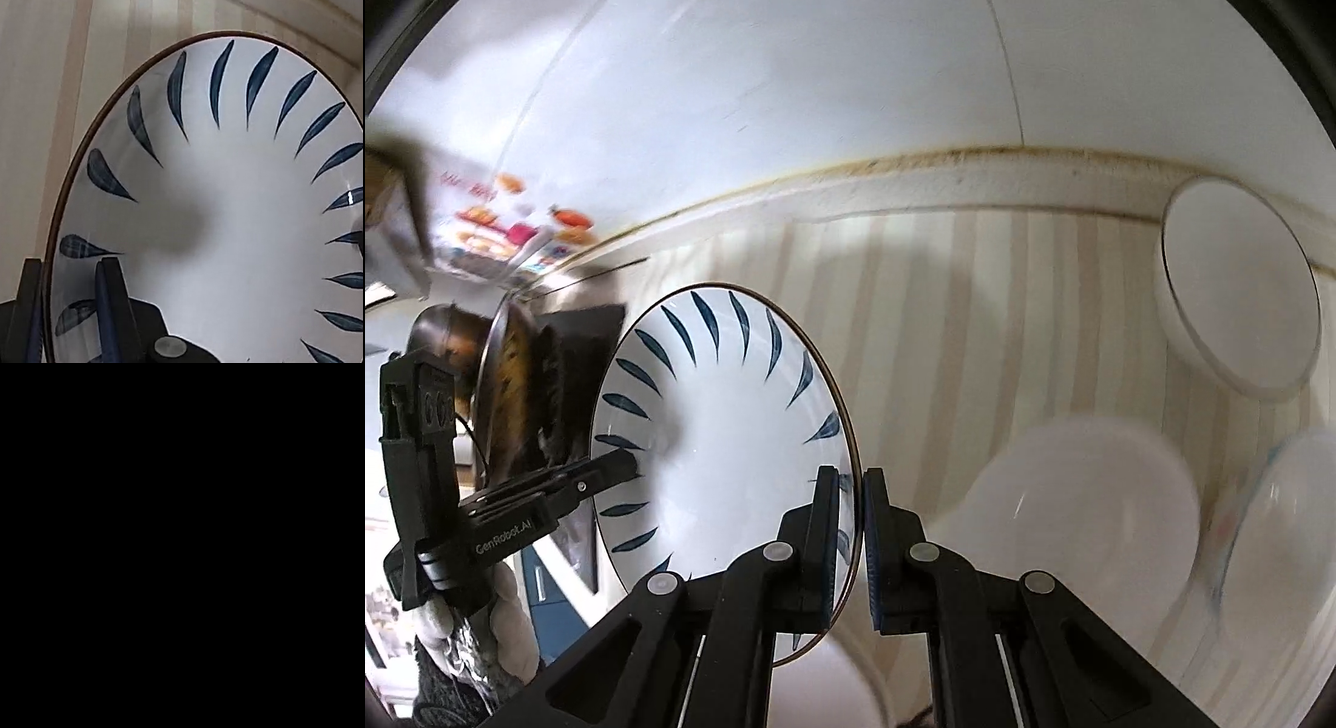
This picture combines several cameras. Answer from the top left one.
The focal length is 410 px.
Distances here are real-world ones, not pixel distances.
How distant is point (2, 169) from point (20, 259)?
54 mm

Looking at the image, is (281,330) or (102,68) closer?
(281,330)

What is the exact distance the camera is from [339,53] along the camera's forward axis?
1.363 feet

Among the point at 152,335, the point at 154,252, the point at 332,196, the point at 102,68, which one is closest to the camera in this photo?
the point at 152,335

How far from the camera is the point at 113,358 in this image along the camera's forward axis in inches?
3.11

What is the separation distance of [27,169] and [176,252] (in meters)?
0.103

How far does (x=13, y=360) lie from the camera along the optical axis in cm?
7.0

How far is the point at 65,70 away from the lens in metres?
0.248

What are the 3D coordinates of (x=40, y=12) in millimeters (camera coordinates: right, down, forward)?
(-89, -114, 243)

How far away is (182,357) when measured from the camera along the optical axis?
76 mm

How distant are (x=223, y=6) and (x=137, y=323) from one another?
12.13 inches

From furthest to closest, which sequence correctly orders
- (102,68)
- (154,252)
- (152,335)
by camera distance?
(102,68) > (154,252) > (152,335)

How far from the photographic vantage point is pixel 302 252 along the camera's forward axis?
21.7cm

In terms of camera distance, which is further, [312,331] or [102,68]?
[102,68]

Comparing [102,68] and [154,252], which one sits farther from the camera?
[102,68]

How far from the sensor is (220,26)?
326 millimetres

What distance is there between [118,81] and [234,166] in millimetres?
113

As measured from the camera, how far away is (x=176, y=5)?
0.304m

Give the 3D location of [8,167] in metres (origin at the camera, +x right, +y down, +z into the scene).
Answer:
(-0.100, -0.008, 0.221)

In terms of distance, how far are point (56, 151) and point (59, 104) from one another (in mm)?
30

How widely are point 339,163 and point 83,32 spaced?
183mm

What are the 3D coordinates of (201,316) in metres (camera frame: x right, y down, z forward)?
(0.013, 0.068, 0.201)

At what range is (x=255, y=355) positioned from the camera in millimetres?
204
